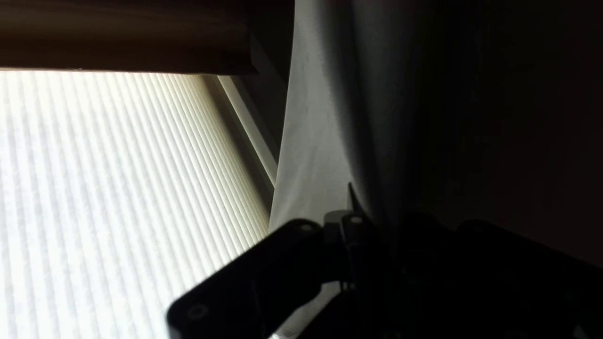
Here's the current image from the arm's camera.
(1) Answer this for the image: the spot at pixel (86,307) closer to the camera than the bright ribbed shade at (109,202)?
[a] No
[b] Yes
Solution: b
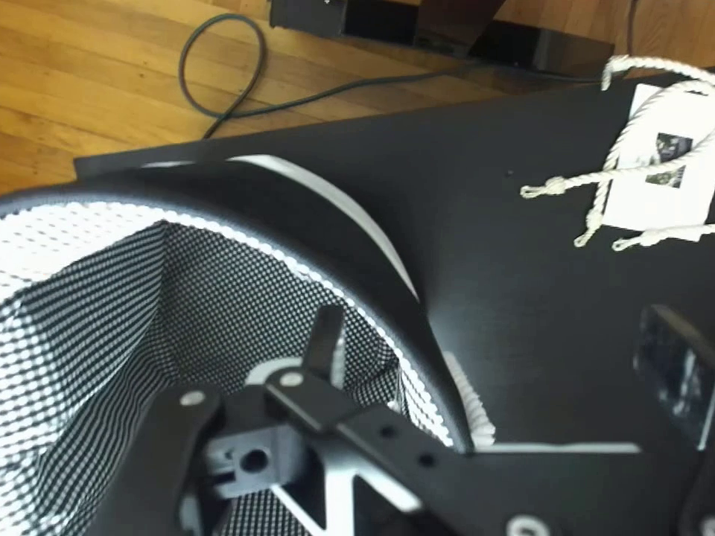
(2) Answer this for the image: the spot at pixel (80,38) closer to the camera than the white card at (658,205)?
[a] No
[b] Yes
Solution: a
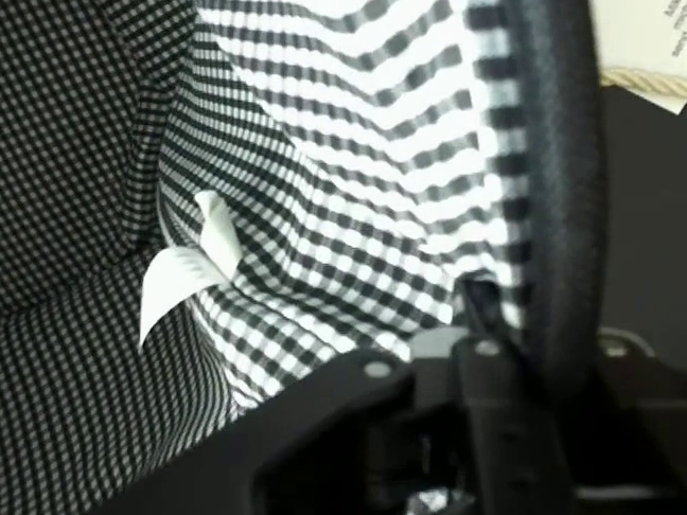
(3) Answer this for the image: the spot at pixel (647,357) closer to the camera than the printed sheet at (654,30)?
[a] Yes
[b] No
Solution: a
